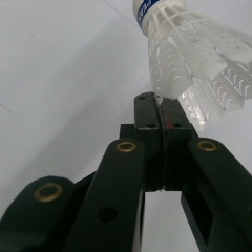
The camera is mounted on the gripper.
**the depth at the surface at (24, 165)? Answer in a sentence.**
Along the camera's viewing axis, the surface at (24, 165) is 6.0 inches out.

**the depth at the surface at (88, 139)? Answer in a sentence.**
Along the camera's viewing axis, the surface at (88, 139) is 6.4 inches out.

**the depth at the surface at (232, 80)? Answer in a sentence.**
Along the camera's viewing axis, the surface at (232, 80) is 4.2 inches out.

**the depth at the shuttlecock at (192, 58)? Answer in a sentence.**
Along the camera's viewing axis, the shuttlecock at (192, 58) is 3.9 inches out.

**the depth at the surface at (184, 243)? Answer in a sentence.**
Along the camera's viewing axis, the surface at (184, 243) is 6.1 inches out.

